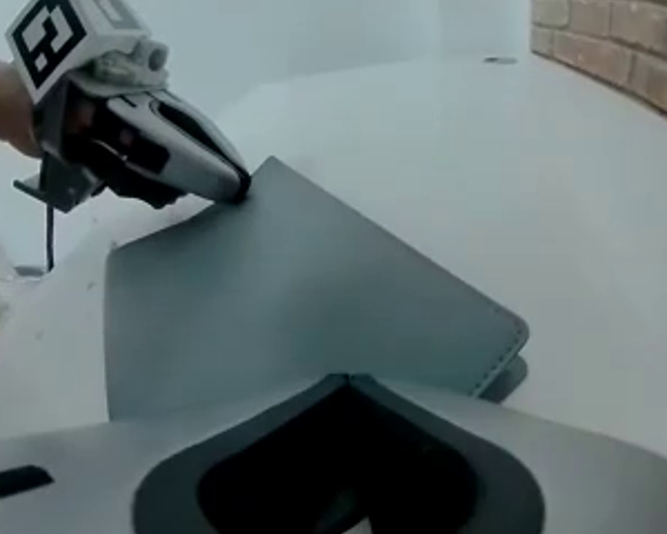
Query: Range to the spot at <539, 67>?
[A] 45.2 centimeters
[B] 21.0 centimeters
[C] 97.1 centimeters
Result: [A]
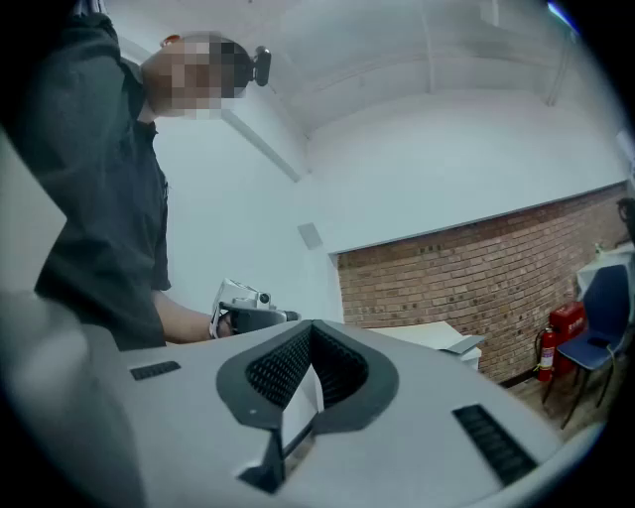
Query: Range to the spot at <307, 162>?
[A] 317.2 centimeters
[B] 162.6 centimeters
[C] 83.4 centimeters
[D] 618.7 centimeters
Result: [B]
